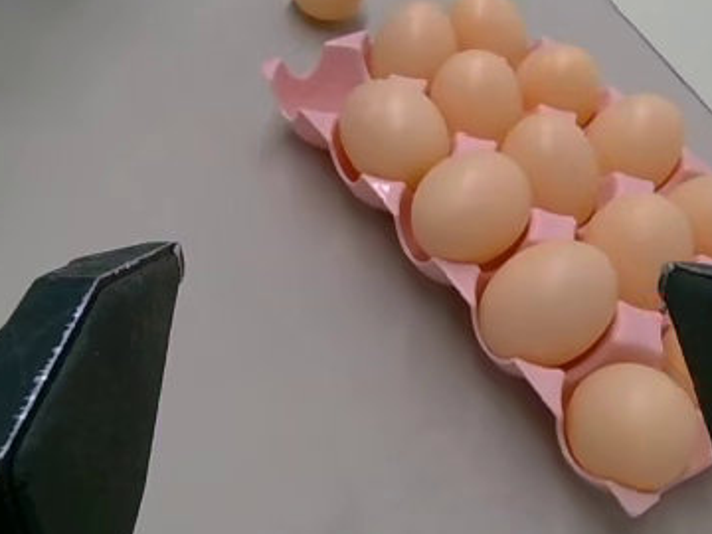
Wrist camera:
camera to the point at (600, 232) distance pls
[A] 15cm
[B] 28cm
=> B
I want to know how far the point at (222, 62) is from the camera.
[A] 37cm
[B] 68cm
=> A
Is the point at (24, 2) or is the point at (525, 135) the farther one from the camera?
[A] the point at (24, 2)
[B] the point at (525, 135)
=> A
From where this photo was taken, how far away is the point at (198, 72)?
[A] 9cm
[B] 36cm
[C] 18cm
[D] 5cm
=> B
From this vantage point, how far off is the point at (93, 10)?
[A] 8cm
[B] 17cm
[C] 38cm
[D] 83cm
=> C
does the point at (347, 513) exceed 10cm in distance from the camera
[A] No
[B] Yes
=> B
